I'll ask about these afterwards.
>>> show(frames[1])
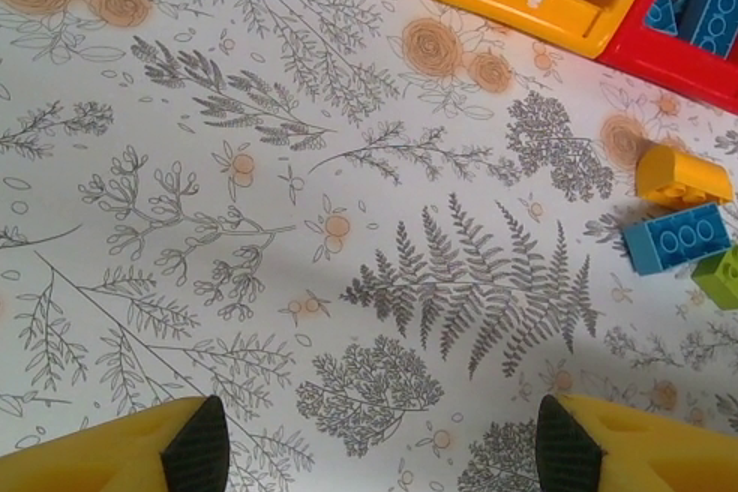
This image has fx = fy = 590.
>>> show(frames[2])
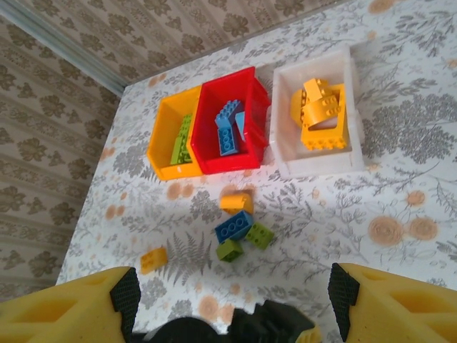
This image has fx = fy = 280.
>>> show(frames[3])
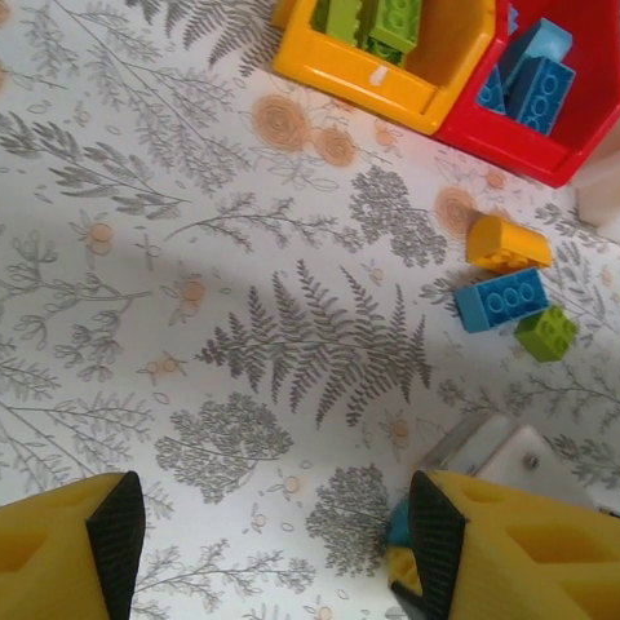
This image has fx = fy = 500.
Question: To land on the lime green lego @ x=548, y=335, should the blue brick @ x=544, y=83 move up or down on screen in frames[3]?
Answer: down

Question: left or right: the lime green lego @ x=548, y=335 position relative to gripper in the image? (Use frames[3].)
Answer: right

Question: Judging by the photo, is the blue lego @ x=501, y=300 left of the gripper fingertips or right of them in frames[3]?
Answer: right

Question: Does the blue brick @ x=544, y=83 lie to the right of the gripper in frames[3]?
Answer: yes

